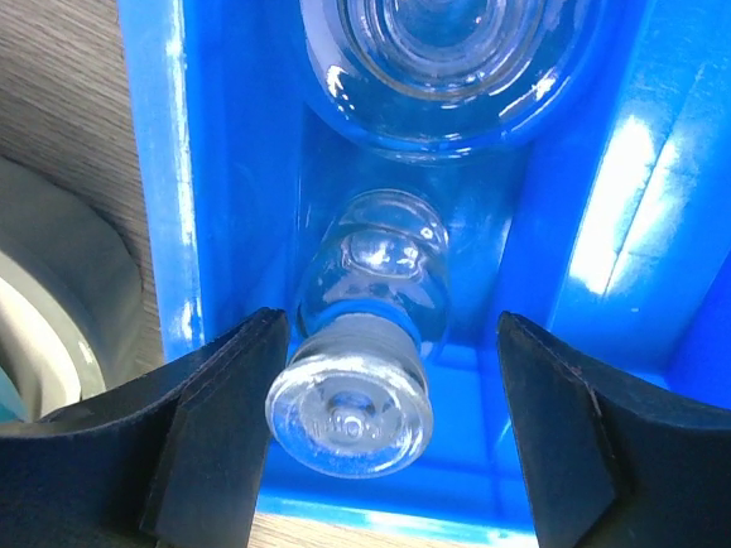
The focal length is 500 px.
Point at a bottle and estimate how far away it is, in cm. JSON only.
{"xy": [349, 411], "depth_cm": 11.0}
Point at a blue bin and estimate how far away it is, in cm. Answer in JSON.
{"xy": [655, 246], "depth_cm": 18.7}
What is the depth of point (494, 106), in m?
0.12
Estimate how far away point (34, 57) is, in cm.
16.8
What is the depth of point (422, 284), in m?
0.14
